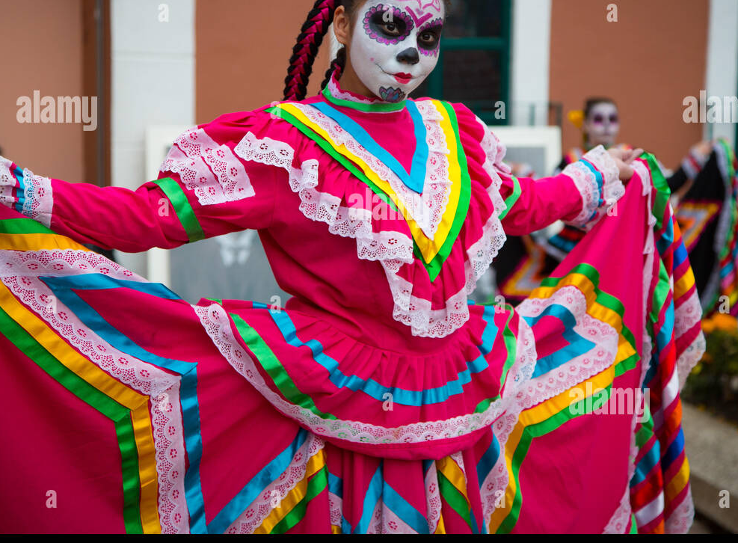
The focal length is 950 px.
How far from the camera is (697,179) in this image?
4469 mm

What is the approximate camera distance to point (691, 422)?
453cm

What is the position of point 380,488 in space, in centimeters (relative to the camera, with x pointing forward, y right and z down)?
(216, 3, 49)

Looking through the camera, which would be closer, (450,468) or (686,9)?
(450,468)

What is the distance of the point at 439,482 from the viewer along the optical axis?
2.19m

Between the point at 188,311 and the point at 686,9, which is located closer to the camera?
the point at 188,311

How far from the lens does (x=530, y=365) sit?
7.72 ft

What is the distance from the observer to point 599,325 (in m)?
2.51

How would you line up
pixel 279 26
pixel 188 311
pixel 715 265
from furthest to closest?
pixel 279 26
pixel 715 265
pixel 188 311

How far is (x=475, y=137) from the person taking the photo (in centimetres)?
236

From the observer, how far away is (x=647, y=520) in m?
2.57

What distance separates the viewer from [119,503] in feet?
6.79

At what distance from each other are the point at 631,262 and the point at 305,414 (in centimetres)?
102

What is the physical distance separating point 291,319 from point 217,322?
6.5 inches

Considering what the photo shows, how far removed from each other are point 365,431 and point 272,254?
45 centimetres

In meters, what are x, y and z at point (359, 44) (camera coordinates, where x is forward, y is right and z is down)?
(2.12, -0.02, -0.51)

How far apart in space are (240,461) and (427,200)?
0.72m

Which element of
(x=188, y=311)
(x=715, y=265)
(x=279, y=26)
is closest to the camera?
(x=188, y=311)

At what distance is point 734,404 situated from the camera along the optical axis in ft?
15.4

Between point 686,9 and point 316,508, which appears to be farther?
point 686,9

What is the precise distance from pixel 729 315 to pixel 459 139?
9.65 feet

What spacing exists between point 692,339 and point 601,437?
425 mm
